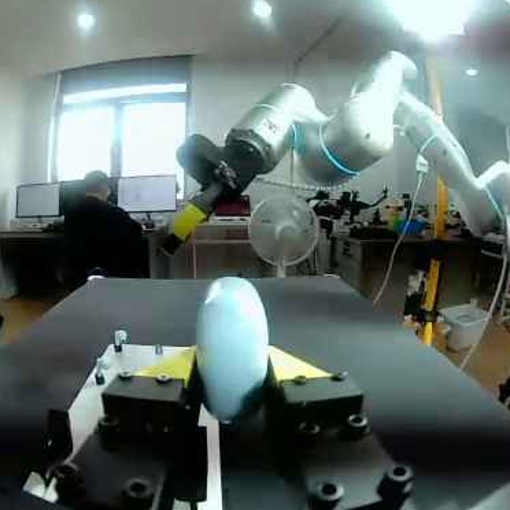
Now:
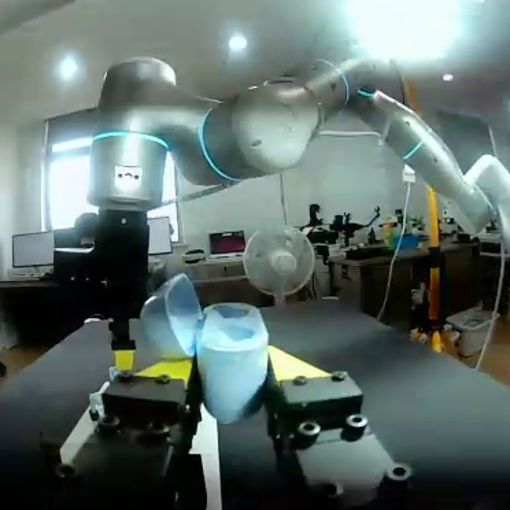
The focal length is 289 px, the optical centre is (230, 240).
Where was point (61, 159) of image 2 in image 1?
[71, 111]
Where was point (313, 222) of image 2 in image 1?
[320, 196]
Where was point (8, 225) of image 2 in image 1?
[13, 176]
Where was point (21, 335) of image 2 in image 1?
[19, 284]
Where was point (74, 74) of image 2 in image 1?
[92, 29]
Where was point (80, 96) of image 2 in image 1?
[97, 50]
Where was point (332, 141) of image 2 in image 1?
hidden
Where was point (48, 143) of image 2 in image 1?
[59, 95]
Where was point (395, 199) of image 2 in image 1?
[404, 183]
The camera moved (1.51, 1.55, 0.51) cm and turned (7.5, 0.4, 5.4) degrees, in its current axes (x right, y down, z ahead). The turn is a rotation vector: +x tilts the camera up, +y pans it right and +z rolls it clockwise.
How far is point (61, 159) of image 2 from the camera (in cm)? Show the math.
Same point in image 1: (71, 111)
Lens distortion: too large to triangulate
Depth ~ 283.1 cm
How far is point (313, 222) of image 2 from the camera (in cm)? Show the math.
Same point in image 1: (320, 196)
Lens distortion: small
Corrected for the turn = (320, 196) rotated by (-7.5, -0.4, -5.4) degrees = (314, 226)
Parallax in y = 226 - 222 = 4 px, too small to triangulate
Depth ~ 209.4 cm
